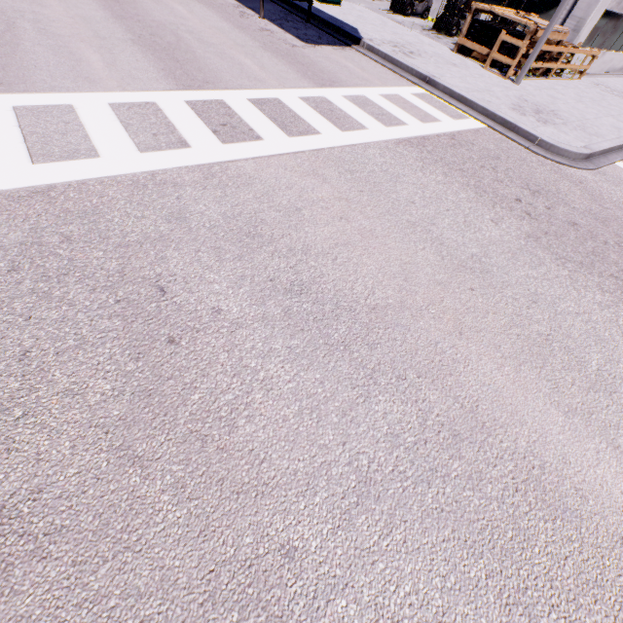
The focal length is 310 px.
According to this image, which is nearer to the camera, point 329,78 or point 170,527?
point 170,527

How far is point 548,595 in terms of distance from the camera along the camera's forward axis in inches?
93.7

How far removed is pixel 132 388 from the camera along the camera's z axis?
8.97ft

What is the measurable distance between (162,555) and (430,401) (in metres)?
2.60

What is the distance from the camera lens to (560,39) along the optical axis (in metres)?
12.7

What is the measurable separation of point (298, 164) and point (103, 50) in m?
5.93

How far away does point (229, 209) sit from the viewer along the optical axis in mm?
4512

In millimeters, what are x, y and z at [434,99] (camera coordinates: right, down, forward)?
(3873, -6659, 9797)

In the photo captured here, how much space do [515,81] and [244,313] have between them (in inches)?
600

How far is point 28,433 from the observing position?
7.84ft

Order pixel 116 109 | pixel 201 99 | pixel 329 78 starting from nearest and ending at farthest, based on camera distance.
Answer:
pixel 116 109 < pixel 201 99 < pixel 329 78

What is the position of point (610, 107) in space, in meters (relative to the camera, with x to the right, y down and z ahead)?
(12.42, -8.46, 12.93)

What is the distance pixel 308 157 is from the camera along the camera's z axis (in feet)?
19.5

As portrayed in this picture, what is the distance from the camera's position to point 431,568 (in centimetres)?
235

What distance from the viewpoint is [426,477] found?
9.00ft

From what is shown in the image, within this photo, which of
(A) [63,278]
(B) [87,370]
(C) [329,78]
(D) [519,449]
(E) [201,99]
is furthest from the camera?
(C) [329,78]

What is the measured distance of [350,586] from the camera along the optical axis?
7.20 ft

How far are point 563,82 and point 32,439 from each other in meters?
21.7

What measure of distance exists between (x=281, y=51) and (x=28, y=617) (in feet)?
42.5

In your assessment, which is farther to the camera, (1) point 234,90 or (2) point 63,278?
(1) point 234,90

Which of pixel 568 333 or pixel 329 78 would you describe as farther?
pixel 329 78

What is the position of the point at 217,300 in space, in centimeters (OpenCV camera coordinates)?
(-105, -13, 349)

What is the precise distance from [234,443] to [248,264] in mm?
2148
